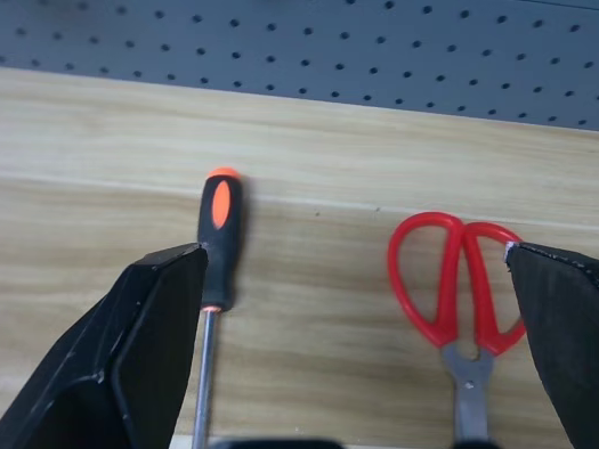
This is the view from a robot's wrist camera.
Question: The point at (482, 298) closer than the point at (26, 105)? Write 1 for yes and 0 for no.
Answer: 1

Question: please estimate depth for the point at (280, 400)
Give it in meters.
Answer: About 0.212 m from the camera.

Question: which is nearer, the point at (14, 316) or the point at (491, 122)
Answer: The point at (14, 316).

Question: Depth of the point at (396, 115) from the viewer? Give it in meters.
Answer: 0.326 m or so.

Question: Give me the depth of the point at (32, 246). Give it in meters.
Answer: It's roughly 0.253 m from the lens.

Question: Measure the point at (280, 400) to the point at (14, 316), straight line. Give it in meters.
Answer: Estimated: 0.140 m.

